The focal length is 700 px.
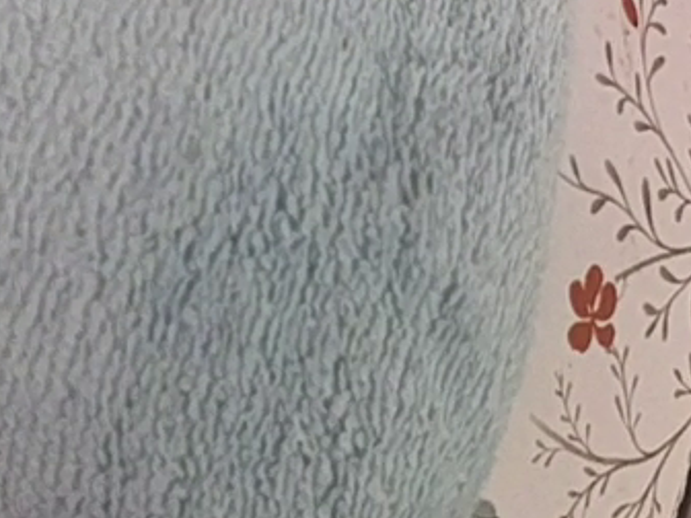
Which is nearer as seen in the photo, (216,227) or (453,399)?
(216,227)

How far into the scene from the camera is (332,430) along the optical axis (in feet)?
0.270

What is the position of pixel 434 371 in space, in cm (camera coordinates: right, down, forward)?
(1.2, 1.5, 9.5)

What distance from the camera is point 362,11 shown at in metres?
0.094

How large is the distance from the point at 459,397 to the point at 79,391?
0.055m

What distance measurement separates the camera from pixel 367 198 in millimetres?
91

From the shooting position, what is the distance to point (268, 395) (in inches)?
3.07

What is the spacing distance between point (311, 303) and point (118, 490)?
0.031 meters

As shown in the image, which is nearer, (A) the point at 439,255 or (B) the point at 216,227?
(B) the point at 216,227

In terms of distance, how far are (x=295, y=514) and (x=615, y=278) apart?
0.091 meters

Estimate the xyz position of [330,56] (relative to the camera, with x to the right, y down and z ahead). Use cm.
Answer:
(-0.2, -2.6, 9.0)

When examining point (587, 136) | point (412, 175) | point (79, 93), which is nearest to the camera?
point (79, 93)

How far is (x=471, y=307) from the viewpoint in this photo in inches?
4.03

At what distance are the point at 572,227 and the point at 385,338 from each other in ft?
0.193

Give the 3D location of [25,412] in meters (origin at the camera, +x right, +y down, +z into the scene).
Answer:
(-0.030, 0.014, 0.061)

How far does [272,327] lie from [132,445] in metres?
0.021

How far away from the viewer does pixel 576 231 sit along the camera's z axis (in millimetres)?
131

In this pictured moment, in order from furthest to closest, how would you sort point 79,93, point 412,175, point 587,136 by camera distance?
point 587,136 → point 412,175 → point 79,93

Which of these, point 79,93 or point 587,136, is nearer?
point 79,93

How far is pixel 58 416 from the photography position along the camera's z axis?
2.46 inches

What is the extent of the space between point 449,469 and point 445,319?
0.021 meters

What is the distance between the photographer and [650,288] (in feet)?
0.485

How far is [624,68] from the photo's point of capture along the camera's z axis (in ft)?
0.494
